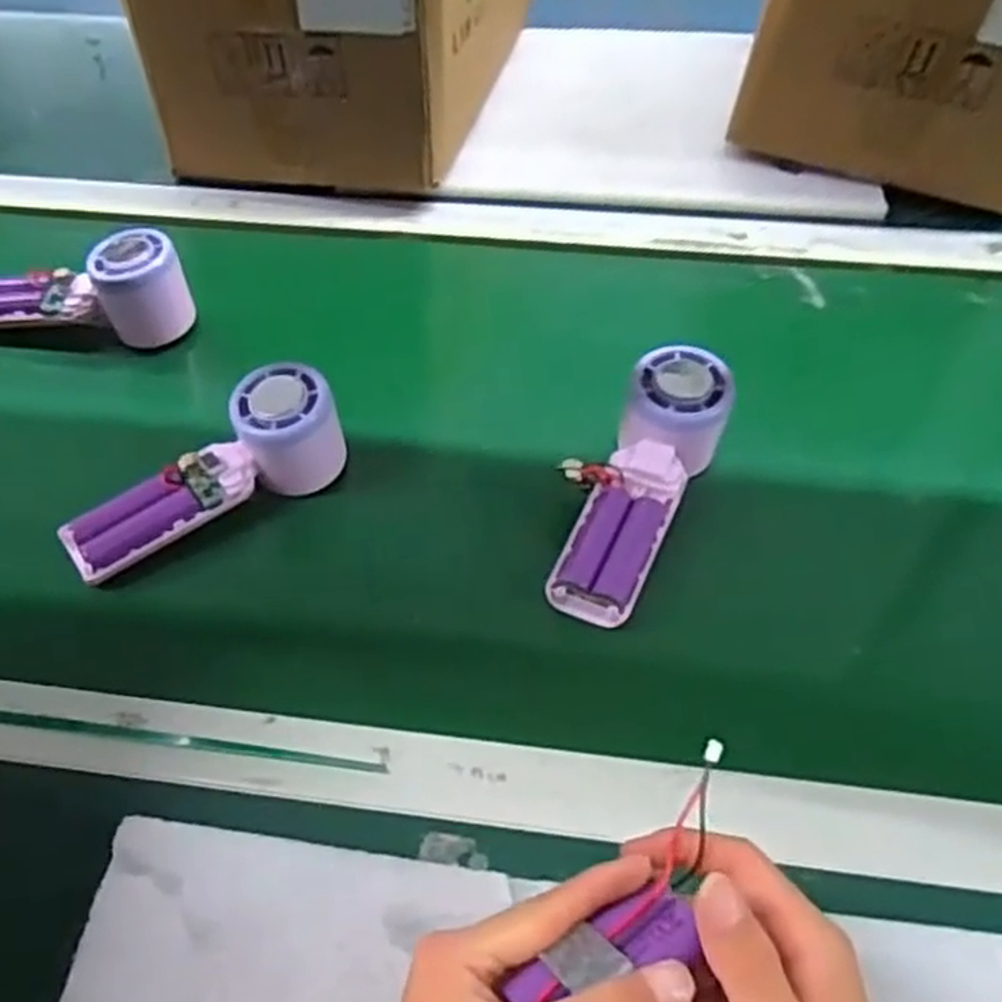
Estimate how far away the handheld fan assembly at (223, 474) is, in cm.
53.0
